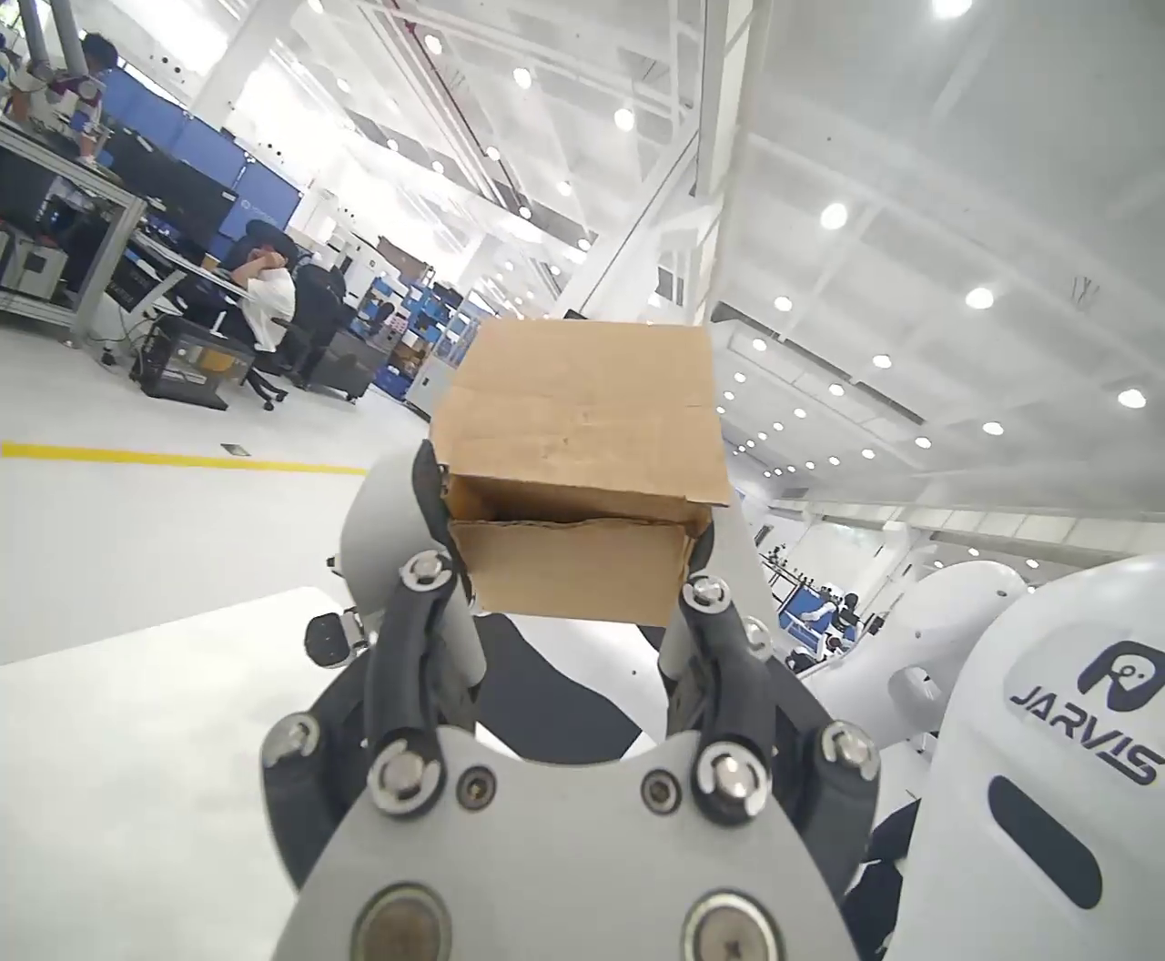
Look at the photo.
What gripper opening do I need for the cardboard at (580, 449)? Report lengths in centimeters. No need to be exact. roughly 7 centimeters
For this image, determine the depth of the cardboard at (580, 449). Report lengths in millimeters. 113 millimeters, roughly.
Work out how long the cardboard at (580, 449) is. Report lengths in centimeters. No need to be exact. 10 centimeters.
